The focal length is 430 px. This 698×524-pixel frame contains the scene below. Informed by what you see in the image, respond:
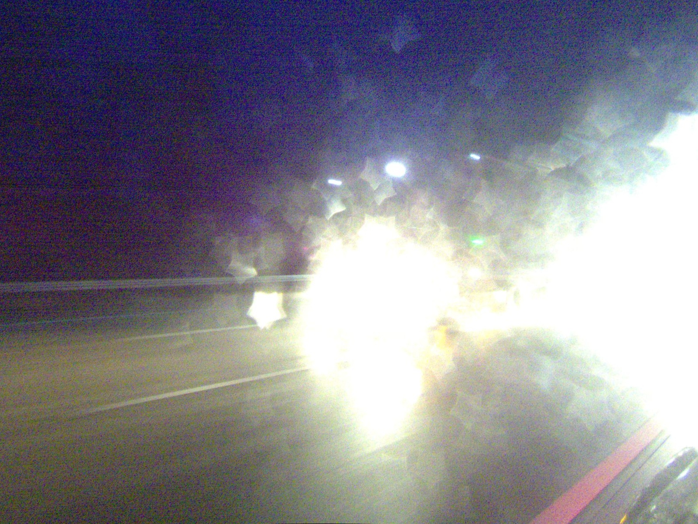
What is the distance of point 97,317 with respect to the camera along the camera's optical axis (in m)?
10.8

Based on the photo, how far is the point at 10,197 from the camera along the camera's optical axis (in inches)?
1483

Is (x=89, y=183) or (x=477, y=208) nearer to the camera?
(x=477, y=208)

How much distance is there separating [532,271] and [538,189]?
7.44 feet

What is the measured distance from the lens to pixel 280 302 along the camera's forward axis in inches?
587

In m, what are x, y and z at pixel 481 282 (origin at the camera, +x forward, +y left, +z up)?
(11.29, -3.36, -0.51)

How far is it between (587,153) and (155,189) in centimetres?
5736

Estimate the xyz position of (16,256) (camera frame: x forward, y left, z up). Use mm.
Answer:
(28769, 23134, 381)

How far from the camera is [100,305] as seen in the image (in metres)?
14.2

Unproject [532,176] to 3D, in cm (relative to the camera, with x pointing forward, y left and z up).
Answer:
(1230, -506, 227)

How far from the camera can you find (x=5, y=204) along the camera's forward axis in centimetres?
3741

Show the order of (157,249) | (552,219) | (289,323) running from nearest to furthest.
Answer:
(289,323)
(552,219)
(157,249)

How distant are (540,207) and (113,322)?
38.3ft

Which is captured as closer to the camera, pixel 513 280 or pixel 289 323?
pixel 289 323

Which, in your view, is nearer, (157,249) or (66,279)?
(66,279)

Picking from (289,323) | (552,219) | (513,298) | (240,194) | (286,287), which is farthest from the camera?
(240,194)

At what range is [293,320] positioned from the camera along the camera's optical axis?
10579 mm

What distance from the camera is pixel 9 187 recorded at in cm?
3754

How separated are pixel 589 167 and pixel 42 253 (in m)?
60.2

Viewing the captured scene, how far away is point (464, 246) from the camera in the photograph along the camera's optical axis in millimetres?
10126

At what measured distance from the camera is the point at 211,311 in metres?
12.7

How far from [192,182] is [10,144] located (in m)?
16.4

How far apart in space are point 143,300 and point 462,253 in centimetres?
1126
